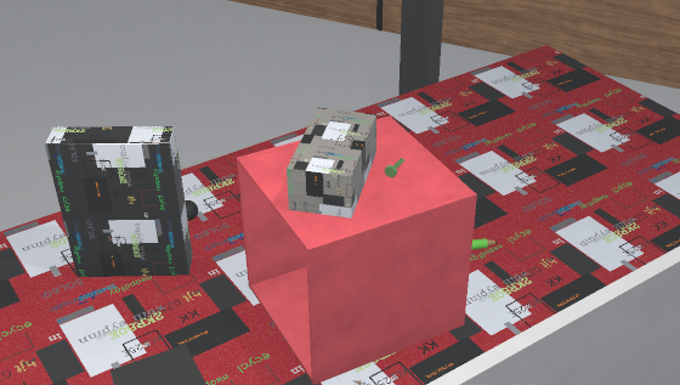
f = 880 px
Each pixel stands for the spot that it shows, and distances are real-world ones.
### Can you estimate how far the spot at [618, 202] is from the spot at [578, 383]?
2.5 ft

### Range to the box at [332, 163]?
4.2 ft

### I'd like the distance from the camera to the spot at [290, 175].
4.1 ft

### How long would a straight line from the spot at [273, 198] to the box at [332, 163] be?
0.4 ft

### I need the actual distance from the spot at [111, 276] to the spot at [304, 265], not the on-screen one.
1.1 ft

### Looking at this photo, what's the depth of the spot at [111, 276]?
5.3 ft

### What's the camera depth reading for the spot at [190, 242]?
5.3 ft

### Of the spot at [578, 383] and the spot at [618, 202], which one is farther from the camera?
the spot at [618, 202]

